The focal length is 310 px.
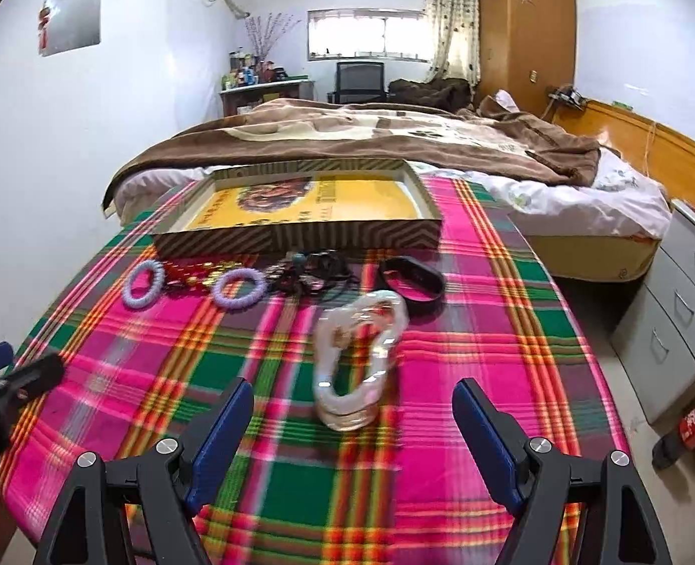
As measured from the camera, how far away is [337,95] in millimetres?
2382

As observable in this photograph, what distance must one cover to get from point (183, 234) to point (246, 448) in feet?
0.776

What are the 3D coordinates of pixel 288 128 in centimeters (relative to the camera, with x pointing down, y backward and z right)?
(-55.8, -99.9, -21.2)

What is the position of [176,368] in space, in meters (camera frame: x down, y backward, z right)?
(0.062, -0.198, -0.128)

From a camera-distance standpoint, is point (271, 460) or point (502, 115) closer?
point (271, 460)

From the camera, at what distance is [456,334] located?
223 millimetres

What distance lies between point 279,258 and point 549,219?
0.690m

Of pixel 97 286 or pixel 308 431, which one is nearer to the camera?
pixel 308 431

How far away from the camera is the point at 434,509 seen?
0.123 m

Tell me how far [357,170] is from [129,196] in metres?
0.704

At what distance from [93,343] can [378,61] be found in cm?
297.8

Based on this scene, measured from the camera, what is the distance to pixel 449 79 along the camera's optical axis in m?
2.143

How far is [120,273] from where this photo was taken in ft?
0.984

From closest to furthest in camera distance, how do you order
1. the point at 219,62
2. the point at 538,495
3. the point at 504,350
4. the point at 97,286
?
the point at 538,495 → the point at 504,350 → the point at 97,286 → the point at 219,62

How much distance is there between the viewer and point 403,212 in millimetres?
384

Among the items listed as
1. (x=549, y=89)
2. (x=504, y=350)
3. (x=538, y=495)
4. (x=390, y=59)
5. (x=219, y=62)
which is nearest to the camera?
(x=538, y=495)

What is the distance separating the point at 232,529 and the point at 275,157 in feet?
2.634

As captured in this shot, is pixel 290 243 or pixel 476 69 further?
pixel 476 69

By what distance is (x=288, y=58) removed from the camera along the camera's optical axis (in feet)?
7.529

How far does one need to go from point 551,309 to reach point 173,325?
0.342 m

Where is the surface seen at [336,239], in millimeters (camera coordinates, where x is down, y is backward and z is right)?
(-43, -309, -11)

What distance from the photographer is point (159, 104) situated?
1.465 m

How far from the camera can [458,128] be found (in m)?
1.241
